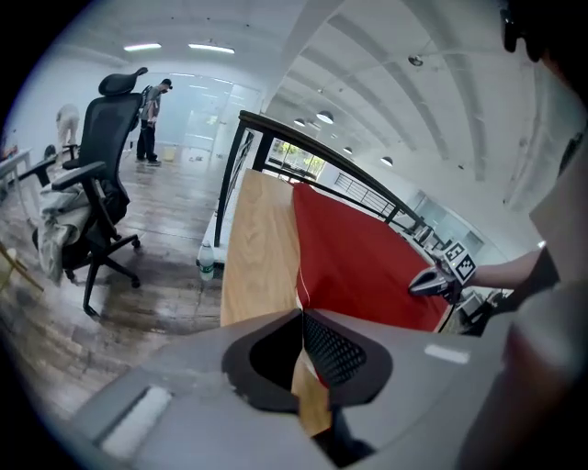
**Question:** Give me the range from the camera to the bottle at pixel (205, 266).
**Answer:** 29.8 in.

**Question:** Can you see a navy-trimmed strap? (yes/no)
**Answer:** No.

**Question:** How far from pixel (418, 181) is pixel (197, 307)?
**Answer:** About 279.1 in apart.

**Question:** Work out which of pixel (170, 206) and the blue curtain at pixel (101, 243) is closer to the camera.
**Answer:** I don't see any blue curtain in this image.

